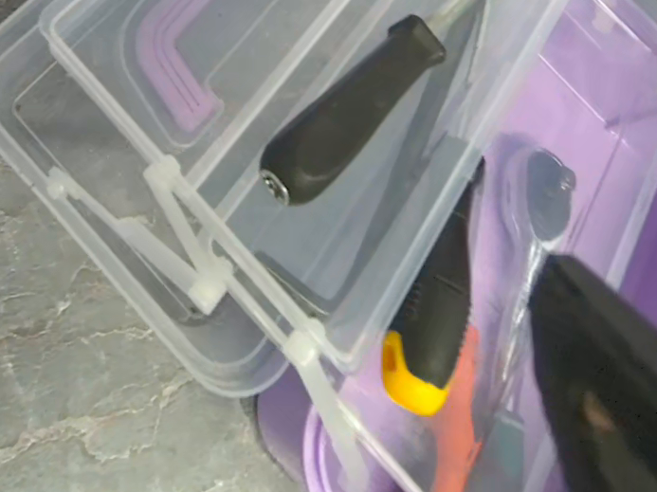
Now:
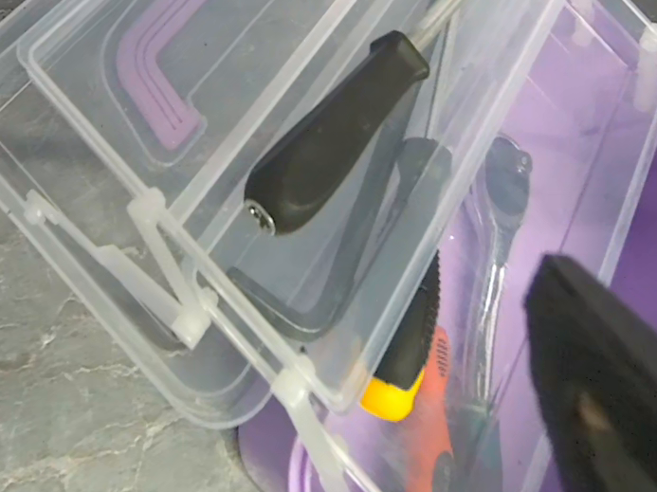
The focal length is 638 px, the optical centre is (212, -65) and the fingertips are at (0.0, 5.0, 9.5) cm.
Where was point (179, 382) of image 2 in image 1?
[195, 350]
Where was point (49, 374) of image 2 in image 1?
[66, 339]
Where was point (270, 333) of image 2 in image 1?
[284, 299]
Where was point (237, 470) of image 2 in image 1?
[253, 432]
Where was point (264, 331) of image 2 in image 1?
[279, 298]
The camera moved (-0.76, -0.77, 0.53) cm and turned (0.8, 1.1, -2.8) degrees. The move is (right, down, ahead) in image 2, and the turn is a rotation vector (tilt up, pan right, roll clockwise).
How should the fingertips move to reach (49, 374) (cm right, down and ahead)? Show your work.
Same point in image 1: (66, 339)
Lens distortion: small
With the camera's turn undone = (66, 339) rotated by (-0.8, -1.1, 2.8) degrees = (32, 346)
Shift in y = 346 − 374 = -28 px
Pixels from centre = 346 − (-65) = 411 px
Depth = (focal length × move down − pixels from centre × move ahead) ÷ shift = (638 × (-0.77) − 411 × 0.53) ÷ (-28) = (-491.26 − 217.83) ÷ (-28) = -709.09 ÷ (-28) = 25.3 cm
Right of the camera ≈ -6.5 cm
Down from the camera ≈ 16.4 cm
Offset = (right, down, depth) − fingertips = (-6.5, 16.4, 25.3) − (0.0, 5.0, 9.5) = (-6.5, 11.4, 15.8) cm
Between the fingers? no
